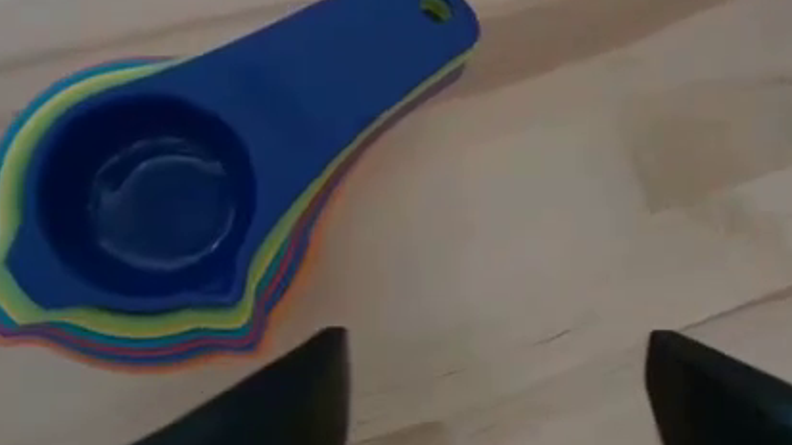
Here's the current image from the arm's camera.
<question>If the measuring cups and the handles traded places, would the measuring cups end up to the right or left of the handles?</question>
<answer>right</answer>
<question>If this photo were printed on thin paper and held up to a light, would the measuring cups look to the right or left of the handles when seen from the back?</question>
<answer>right</answer>
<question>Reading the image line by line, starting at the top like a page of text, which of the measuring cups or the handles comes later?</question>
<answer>the measuring cups</answer>
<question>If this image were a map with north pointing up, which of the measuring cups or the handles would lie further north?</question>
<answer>the handles</answer>
